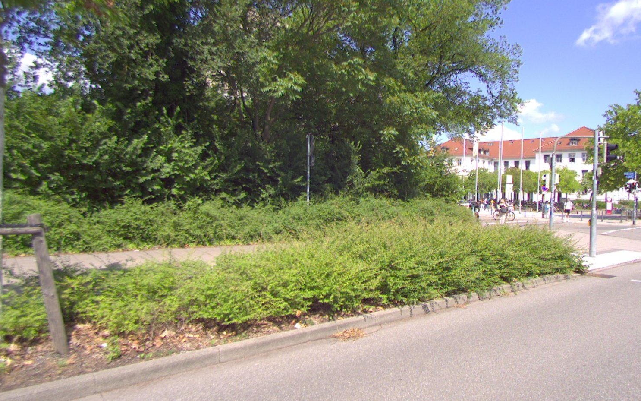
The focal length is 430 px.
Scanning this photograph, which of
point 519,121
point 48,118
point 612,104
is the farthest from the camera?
point 612,104

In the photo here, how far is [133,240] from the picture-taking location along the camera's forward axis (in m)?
9.82

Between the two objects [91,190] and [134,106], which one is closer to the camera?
[91,190]

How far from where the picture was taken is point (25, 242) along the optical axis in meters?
8.63

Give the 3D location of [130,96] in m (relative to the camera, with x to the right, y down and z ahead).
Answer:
(-5.35, -2.82, 12.50)

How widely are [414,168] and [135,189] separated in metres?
11.1

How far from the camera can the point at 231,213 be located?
39.8ft

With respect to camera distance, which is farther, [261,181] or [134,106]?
[261,181]

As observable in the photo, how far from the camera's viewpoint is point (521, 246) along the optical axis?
7907 millimetres

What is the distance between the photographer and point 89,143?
33.1 feet

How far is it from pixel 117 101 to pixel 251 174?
4.07 metres

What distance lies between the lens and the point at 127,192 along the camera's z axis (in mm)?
10420

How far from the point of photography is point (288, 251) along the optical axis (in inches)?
223

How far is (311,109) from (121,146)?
7.88 m

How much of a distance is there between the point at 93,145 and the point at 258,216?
4429 mm

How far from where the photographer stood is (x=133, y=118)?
487 inches

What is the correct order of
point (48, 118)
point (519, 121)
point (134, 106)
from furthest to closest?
point (519, 121)
point (134, 106)
point (48, 118)

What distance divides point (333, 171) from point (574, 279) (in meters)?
8.84

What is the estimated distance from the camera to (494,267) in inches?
271

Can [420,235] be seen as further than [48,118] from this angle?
No

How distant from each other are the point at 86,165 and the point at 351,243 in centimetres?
724

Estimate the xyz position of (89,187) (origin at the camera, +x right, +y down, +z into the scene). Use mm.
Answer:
(-5284, -297, 10174)

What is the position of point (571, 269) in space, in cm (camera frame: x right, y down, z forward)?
(542, 143, 891)
